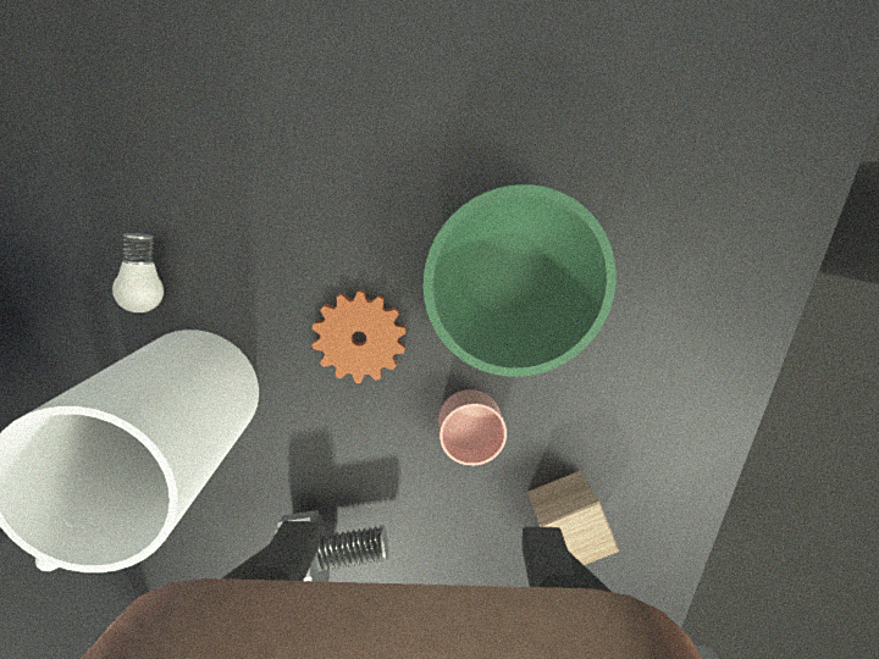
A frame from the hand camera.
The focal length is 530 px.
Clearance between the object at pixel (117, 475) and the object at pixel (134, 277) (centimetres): 1.6
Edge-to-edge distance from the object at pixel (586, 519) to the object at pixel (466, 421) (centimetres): 4.3
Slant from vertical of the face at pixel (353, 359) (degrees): 90
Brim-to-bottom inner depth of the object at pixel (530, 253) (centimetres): 3.7
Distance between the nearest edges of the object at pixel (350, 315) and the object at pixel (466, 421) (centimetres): 3.7
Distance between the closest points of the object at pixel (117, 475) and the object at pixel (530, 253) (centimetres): 10.6
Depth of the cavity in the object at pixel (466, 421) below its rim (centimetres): 1.7
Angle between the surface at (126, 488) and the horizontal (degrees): 90
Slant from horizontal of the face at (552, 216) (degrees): 61
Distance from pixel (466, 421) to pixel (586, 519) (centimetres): 8.5
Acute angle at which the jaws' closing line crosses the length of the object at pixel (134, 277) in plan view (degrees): 82
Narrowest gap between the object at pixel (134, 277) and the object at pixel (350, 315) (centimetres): 7.9
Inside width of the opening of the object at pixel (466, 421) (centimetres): 3.4
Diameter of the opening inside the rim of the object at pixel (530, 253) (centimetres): 8.4
